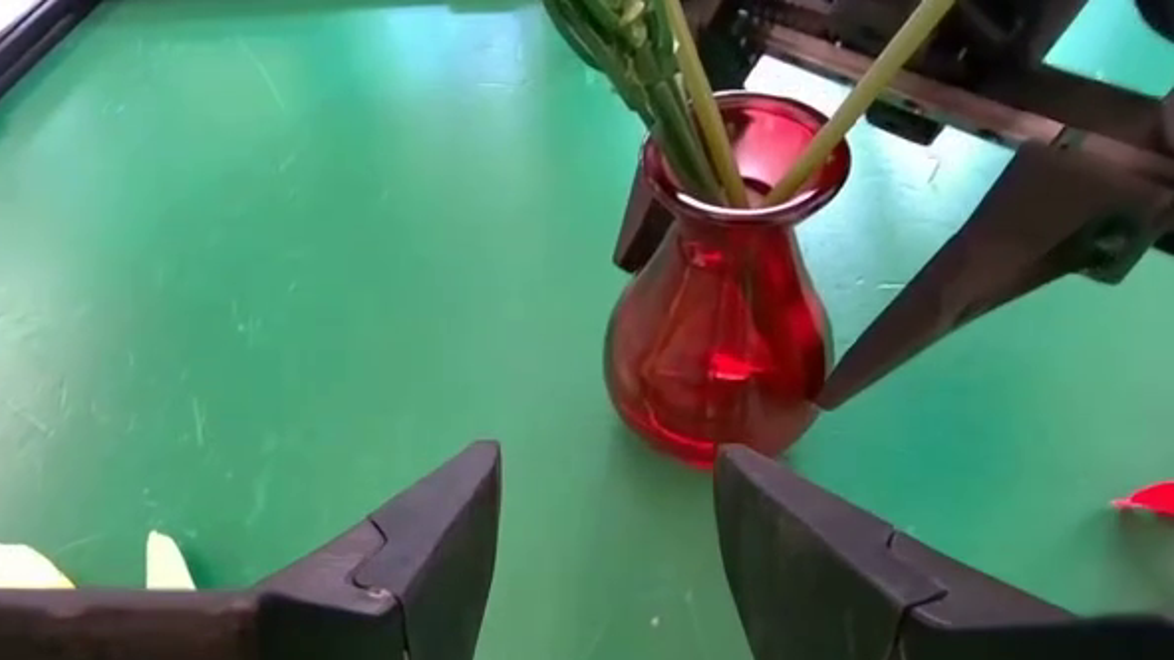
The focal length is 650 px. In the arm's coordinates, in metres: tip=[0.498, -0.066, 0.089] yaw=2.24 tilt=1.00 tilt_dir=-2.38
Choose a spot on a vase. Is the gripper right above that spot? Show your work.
Vase: pixel (718, 340)
Going straight down, the gripper lands at: (624, 624)
Gap right in the image ≈ 0.029 m
Gap up in the image ≈ 0.050 m
Image right, in the arm's axes = (cos(yaw), sin(yaw)) = (cos(2.24), sin(2.24)) = (-0.620, 0.784)
Image up, in the arm's axes = (-sin(yaw), cos(yaw)) = (-0.784, -0.620)
Move = gap right × image right + gap up × image up = 0.029 × (-0.620, 0.784) + 0.050 × (-0.784, -0.620) = (-0.057, -0.008) m
Goal = tip + move = (0.498, -0.066) + (-0.057, -0.008) = (0.441, -0.074) m
Length of the move = √((-0.057)² + (-0.008)²) = 0.058 m
Lined up (within 0.02 m)? 0.058 ≥ 0.02, so no
